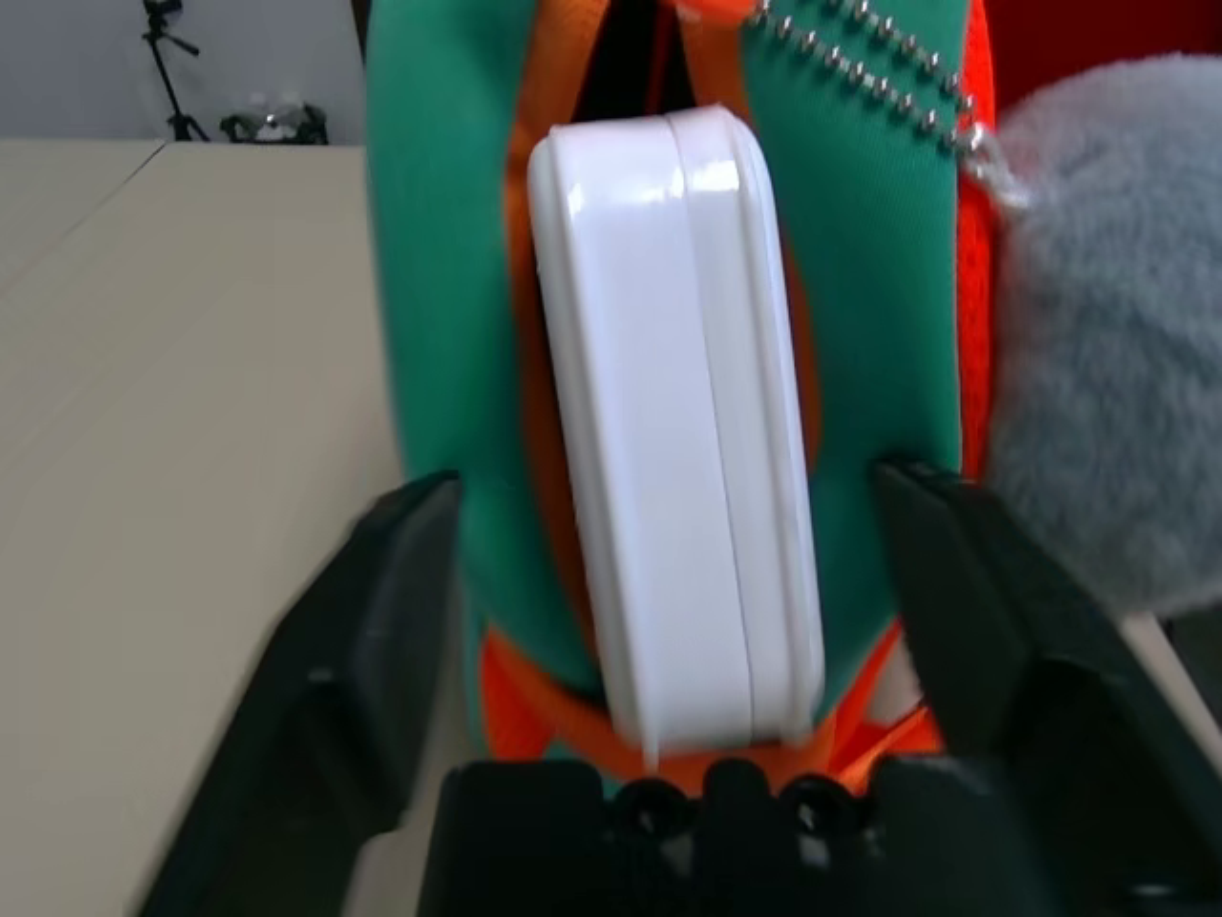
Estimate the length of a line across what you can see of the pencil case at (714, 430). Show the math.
Real span ~ 3.4 cm
Edges: (565, 452), (800, 418)
Apparent span = sqrt((800 - 565)**2 + (452 - 418)**2) = 237 px
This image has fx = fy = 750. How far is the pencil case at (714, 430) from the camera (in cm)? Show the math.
Distance = focal length * real span / apparent span = 750 * 3.4 / 237 = 10.8 cm
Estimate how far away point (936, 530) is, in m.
0.098
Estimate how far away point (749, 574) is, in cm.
11.0
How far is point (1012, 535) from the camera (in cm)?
9.1
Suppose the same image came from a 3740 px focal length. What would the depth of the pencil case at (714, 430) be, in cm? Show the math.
Distance = focal length * real span / apparent span = 3740 * 3.4 / 237 = 53.7 cm
